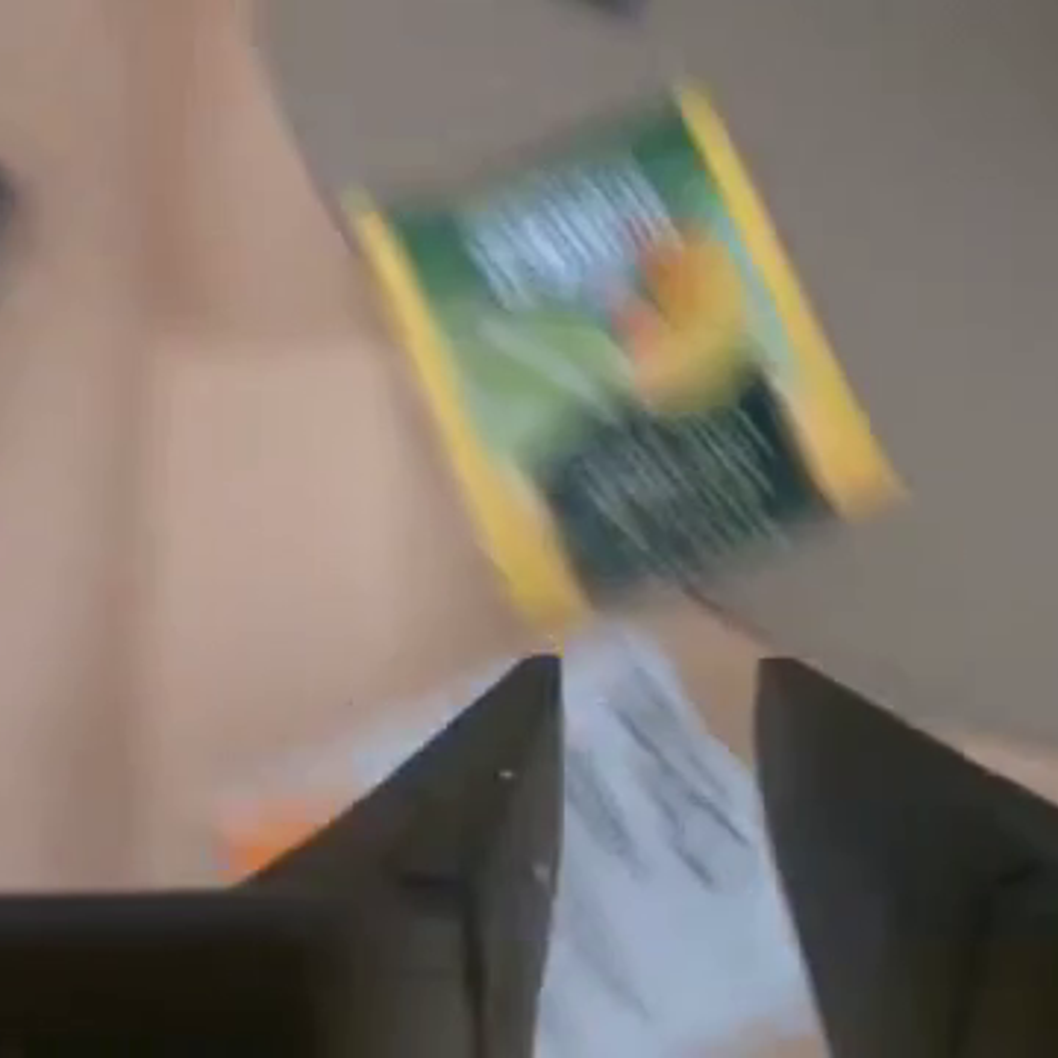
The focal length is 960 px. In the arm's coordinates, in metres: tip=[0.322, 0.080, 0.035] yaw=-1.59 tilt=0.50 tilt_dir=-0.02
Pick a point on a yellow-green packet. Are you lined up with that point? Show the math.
Yellow-green packet: at (650, 415)
Spot straight below the gripper: (644, 689)
Offset right in the image ≈ 0.001 m
Offset up in the image ≈ 0.045 m
Image right, in the arm's axes = (cos(yaw), sin(yaw)) = (cos(-1.59), sin(-1.59)) = (-0.019, -1.000)
Image up, in the arm's axes = (-sin(yaw), cos(yaw)) = (1.000, -0.019)
Move = offset right × image right + offset up × image up = 0.001 × (-0.019, -1.000) + 0.045 × (1.000, -0.019) = (0.045, -0.002) m
Target = tip + move = (0.322, 0.080) + (0.045, -0.002) = (0.367, 0.078) m
Length of the move = √(0.045² + (-0.002)²) = 0.045 m
Lined up (within 0.02 m)? 0.045 ≥ 0.02, so no
